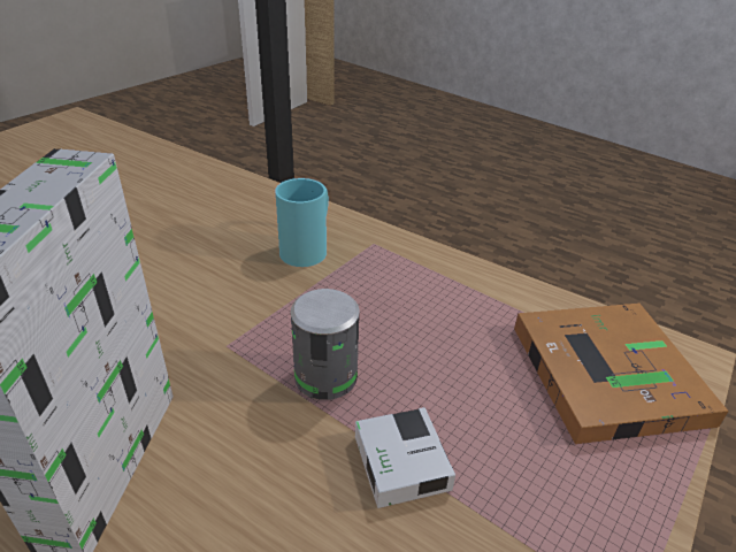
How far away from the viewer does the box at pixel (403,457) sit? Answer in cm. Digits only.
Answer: 58.3
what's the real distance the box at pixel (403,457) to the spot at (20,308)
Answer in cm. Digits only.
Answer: 36.3
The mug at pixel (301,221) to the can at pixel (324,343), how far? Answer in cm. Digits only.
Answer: 26.6
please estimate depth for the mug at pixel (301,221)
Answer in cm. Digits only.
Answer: 83.1
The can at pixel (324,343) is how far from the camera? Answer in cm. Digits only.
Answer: 61.5
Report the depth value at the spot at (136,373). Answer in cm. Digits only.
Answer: 57.2
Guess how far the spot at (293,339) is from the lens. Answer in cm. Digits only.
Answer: 64.0
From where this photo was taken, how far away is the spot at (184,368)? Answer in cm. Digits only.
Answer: 70.6
